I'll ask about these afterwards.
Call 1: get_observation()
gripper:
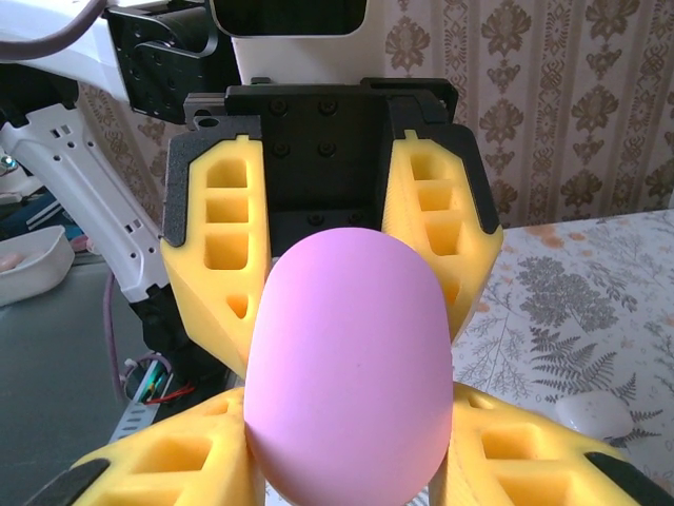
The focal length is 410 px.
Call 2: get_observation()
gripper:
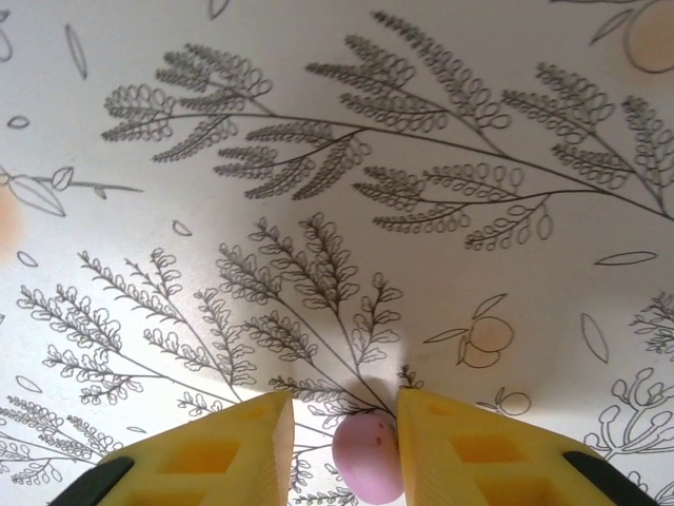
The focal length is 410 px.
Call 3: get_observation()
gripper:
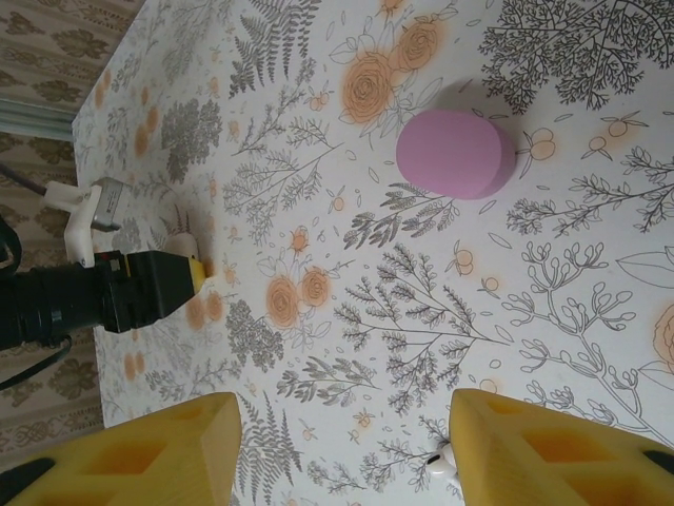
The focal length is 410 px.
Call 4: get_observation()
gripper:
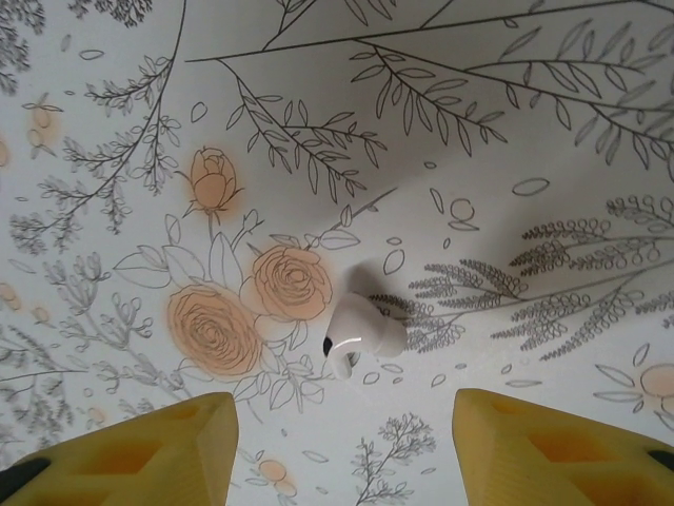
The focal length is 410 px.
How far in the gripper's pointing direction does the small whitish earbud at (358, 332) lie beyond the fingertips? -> 2.1 cm
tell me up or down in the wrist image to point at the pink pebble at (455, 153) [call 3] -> up
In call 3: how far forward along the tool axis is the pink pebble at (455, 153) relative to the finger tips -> 12.9 cm
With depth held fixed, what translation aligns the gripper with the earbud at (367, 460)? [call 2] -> 0.5 cm right / 0.9 cm down
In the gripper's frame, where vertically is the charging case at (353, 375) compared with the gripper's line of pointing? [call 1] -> 2.0 cm up
